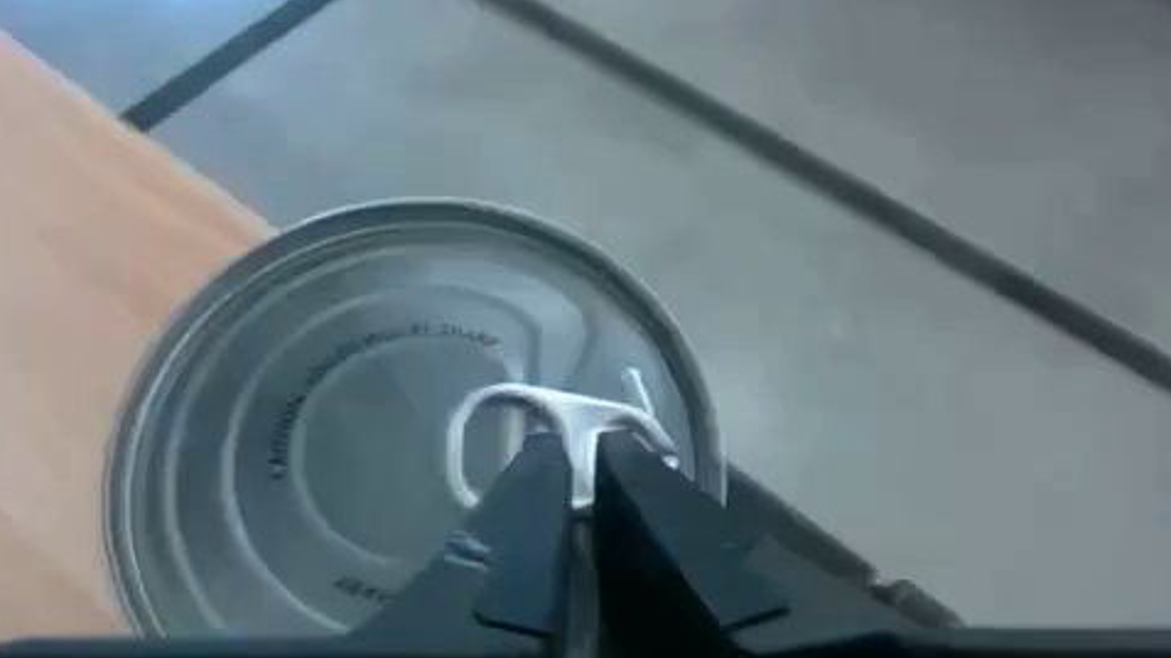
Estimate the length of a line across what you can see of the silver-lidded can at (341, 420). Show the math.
True size ≈ 9.2 cm
Endpoints: (105, 505), (660, 307)
Size in the image = √((660 - 105)² + (505 - 307)²) = 589 px
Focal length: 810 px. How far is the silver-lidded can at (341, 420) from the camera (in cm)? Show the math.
Distance = focal length × true size / size in the image = 810 × 9.2 / 589 = 12.7 cm
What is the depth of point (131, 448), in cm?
12.4
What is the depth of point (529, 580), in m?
0.067
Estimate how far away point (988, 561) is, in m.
1.176
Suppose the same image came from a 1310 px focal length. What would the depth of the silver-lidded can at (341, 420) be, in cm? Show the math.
Distance = focal length × true size / size in the image = 1310 × 9.2 / 589 = 20.5 cm
